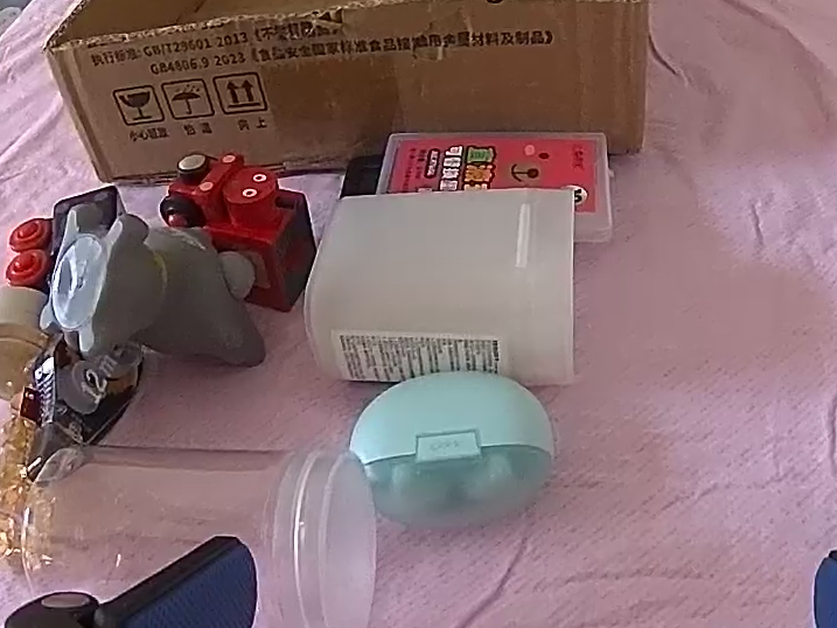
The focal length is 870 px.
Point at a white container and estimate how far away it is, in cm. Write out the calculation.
Pixel: (422, 284)
Opposite edges: (308, 285), (572, 288)
Span in pixels = sqrt((572 - 308)^2 + (288 - 285)^2) = 264 px
Actual span: about 8.2 cm
Depth = focal length * actual span / span in pixels = 870 * 8.2 / 264 = 27.0 cm
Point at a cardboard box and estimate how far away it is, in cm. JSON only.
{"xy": [323, 20], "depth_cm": 30.8}
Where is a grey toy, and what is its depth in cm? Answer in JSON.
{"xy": [130, 284], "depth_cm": 24.4}
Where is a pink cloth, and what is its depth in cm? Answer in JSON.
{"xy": [803, 363], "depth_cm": 28.8}
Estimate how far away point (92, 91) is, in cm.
32.7
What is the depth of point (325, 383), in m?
0.289
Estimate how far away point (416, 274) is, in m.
0.265
